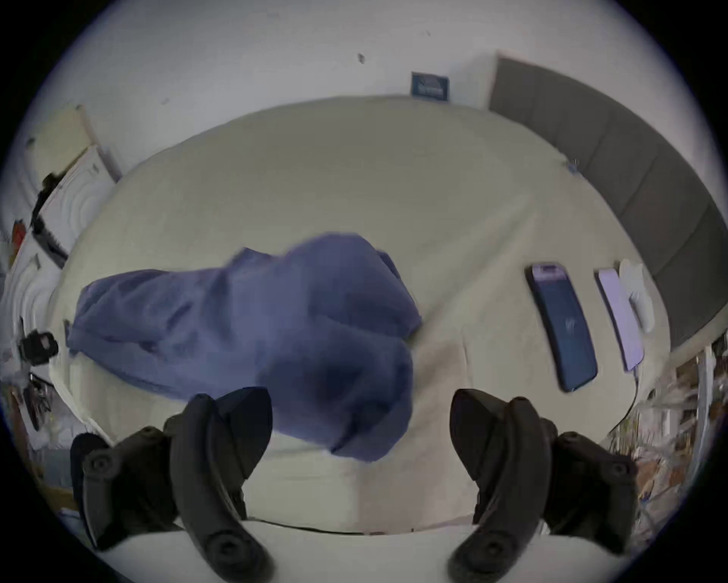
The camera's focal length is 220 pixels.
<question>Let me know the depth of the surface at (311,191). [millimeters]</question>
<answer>about 269 mm</answer>
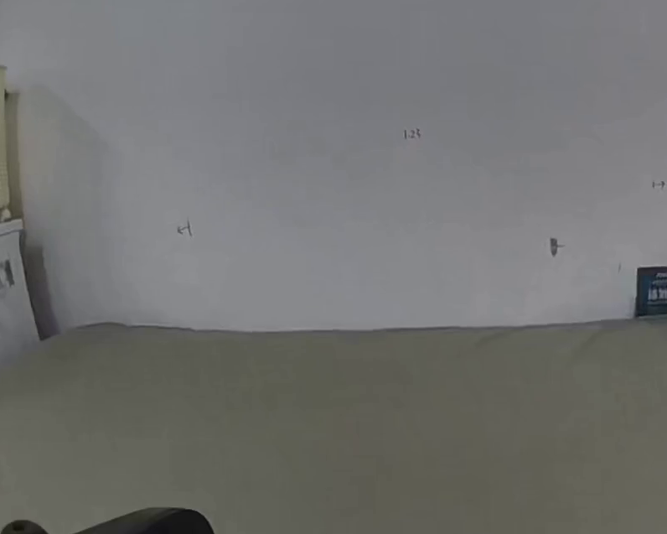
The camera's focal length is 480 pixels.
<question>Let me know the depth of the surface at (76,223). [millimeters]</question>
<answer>about 1417 mm</answer>
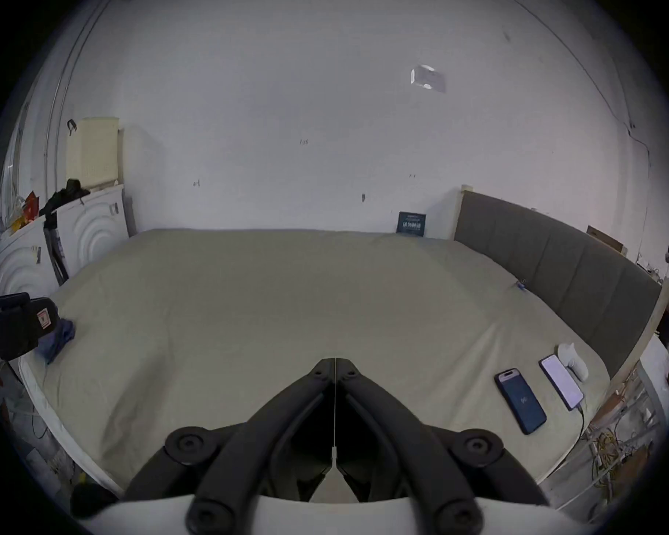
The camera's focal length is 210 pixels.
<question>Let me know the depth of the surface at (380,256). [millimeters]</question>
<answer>about 800 mm</answer>
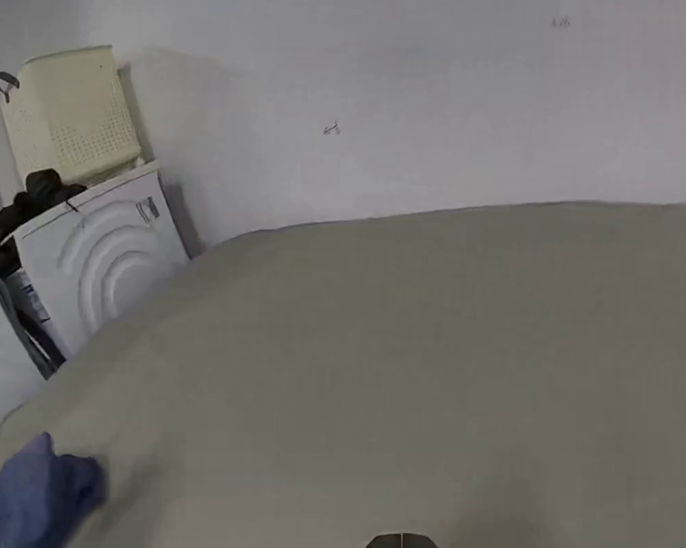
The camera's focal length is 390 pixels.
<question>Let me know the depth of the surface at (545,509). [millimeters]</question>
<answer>about 211 mm</answer>
